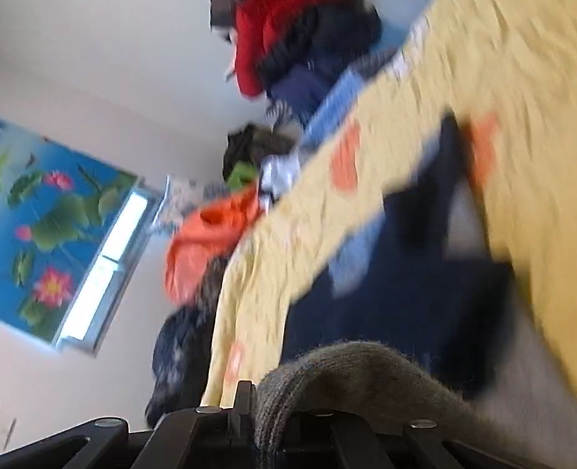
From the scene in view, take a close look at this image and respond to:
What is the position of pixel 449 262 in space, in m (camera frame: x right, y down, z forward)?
(0.110, 0.017, 0.305)

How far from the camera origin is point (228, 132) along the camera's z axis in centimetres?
314.9

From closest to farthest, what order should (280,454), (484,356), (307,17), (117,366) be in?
(280,454) < (484,356) < (307,17) < (117,366)

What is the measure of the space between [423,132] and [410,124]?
42 millimetres

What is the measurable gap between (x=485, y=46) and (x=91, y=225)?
8.387ft

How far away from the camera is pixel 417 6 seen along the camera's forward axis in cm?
157.9

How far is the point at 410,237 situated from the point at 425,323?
101 mm

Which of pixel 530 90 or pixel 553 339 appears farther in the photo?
pixel 530 90

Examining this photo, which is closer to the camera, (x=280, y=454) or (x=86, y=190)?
(x=280, y=454)

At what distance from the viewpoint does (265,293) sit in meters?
0.817

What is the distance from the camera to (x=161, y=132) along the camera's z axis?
3143 millimetres

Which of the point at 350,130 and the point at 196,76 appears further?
the point at 196,76

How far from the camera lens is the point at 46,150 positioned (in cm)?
268.9

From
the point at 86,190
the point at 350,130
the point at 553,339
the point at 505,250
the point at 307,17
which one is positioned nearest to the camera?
the point at 553,339

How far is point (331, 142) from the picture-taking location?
2.832ft

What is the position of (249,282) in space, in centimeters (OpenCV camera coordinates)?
(-7.9, 9.8, 94.7)

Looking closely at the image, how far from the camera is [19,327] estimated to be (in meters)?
2.133

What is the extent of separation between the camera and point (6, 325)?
2106 mm

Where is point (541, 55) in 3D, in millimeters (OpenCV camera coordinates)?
(208, -151, 322)

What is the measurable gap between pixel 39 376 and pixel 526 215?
7.903 feet

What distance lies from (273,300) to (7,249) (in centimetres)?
219.0

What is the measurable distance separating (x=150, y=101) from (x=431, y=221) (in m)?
3.019

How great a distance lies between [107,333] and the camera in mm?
2342
